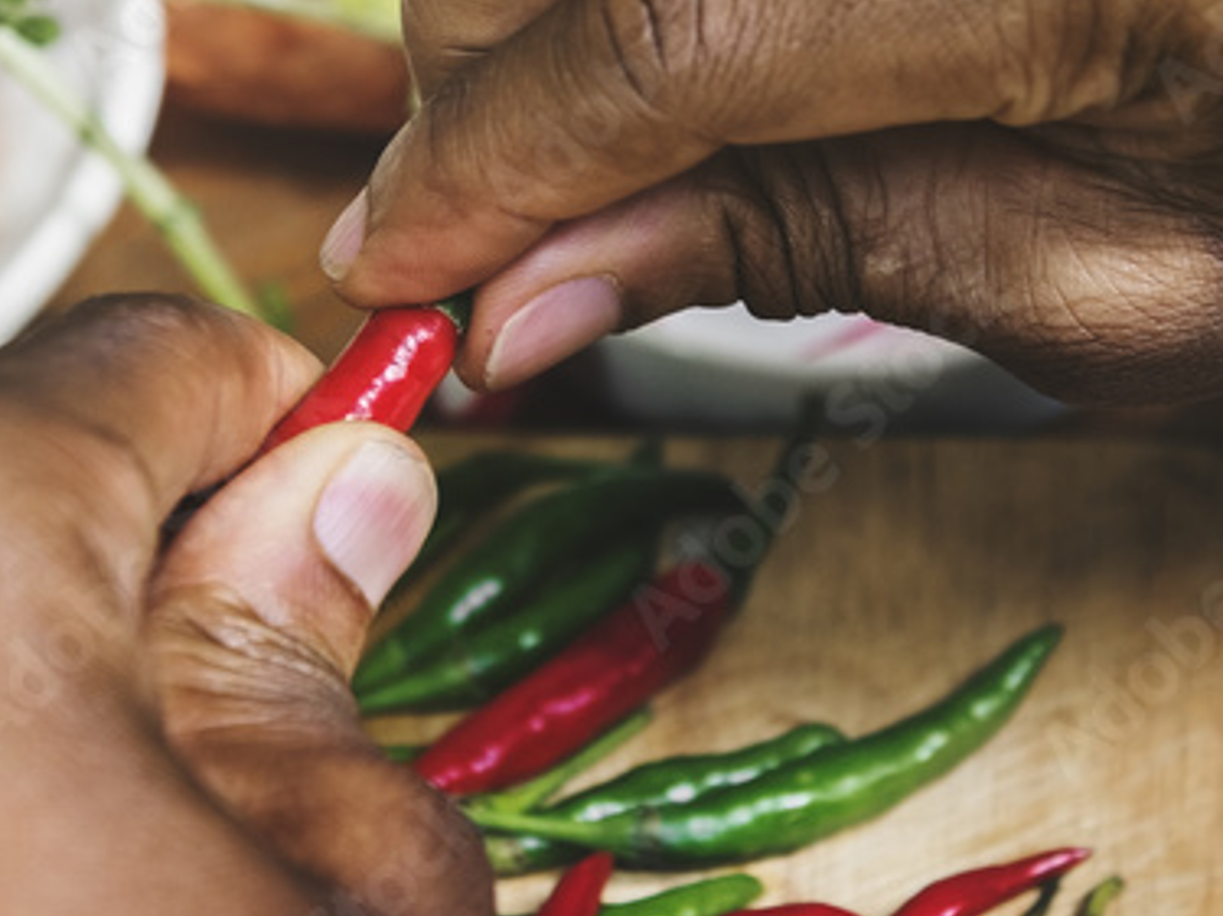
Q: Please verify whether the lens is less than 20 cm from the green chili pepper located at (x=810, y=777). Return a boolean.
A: false
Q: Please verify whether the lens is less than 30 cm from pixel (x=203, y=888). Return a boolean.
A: true
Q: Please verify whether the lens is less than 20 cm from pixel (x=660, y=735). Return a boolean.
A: false
